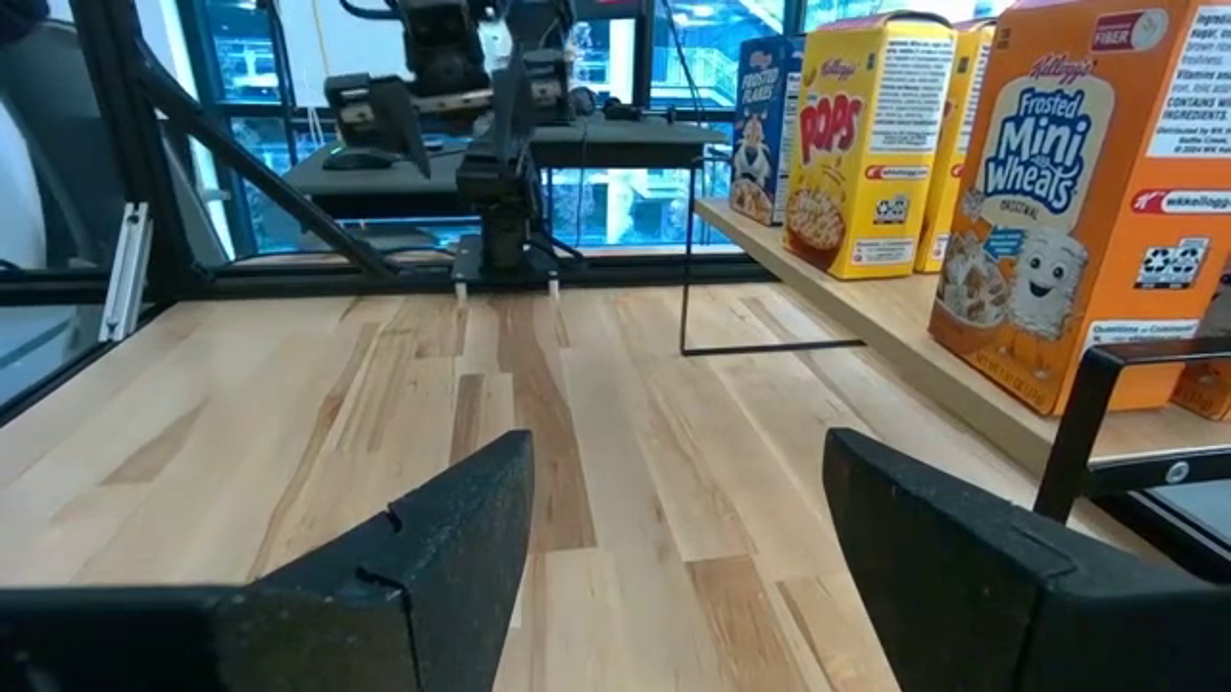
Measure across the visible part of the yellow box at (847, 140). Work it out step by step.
Actual span: about 7.5 cm
Endpoints: (797, 133), (934, 153)
Span in the image = sqrt((934 - 797)^2 + (153 - 133)^2) = 138 px
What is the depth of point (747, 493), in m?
0.40
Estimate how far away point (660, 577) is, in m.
0.33
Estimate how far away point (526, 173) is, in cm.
69.1
